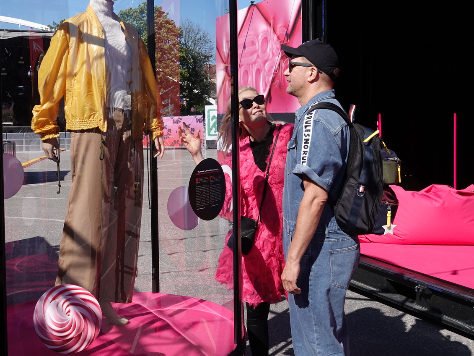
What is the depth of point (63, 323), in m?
1.735
